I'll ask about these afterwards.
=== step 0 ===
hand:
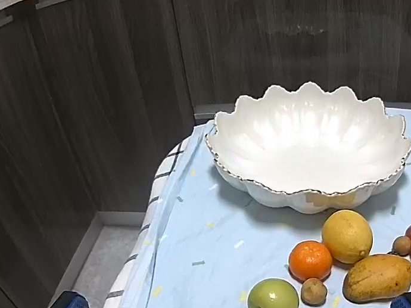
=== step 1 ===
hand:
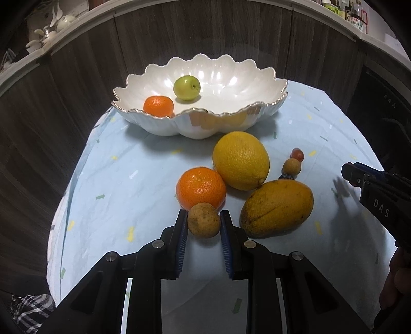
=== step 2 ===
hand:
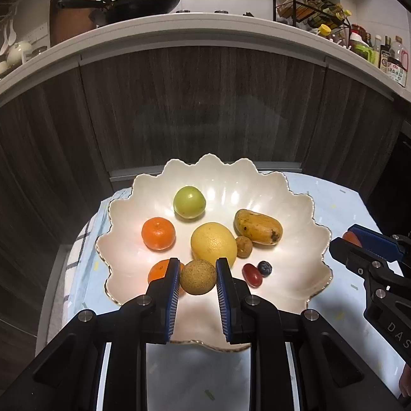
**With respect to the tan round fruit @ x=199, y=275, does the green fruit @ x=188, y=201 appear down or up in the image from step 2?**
up

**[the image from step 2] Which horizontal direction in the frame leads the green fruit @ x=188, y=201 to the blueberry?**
right

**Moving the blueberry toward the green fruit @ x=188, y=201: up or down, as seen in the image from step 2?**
up

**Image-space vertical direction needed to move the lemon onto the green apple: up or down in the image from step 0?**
down

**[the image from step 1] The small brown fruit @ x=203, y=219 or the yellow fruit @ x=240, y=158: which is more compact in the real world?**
small brown fruit

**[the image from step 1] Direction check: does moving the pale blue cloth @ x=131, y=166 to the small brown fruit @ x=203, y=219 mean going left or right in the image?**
right

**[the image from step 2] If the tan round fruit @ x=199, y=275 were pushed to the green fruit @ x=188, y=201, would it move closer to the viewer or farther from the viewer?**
farther

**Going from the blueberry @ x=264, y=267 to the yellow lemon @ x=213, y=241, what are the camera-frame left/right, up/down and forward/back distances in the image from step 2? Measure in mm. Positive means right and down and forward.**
[-67, -36, -13]

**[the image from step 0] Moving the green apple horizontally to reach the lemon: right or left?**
right

